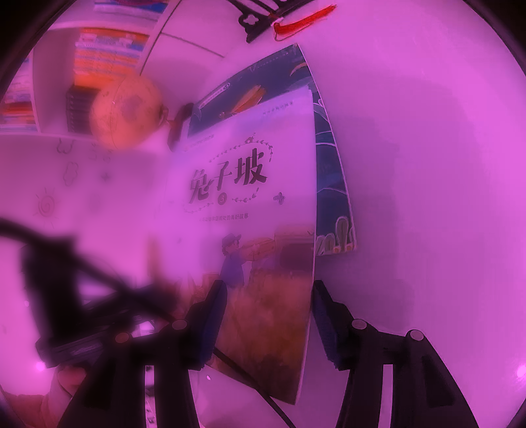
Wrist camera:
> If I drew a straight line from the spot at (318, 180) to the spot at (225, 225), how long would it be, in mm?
Best guess: 73 millimetres.
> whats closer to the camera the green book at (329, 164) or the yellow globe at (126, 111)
The green book is nearer.
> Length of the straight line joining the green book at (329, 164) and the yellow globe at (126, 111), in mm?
Around 414 millimetres.
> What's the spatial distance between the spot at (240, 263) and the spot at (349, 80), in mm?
Approximately 159 millimetres.
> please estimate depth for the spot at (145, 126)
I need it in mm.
342 millimetres or so.
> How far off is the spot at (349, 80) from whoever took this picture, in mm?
Roughly 111 millimetres from the viewpoint.
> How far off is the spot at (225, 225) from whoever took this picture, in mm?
About 146 millimetres.
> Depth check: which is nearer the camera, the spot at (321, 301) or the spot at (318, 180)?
I'd say the spot at (321, 301).
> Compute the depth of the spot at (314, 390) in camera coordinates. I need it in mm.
Roughly 111 millimetres from the viewpoint.
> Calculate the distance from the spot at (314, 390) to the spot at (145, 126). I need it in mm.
Around 513 millimetres.
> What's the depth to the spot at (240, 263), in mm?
Maybe 132 millimetres.
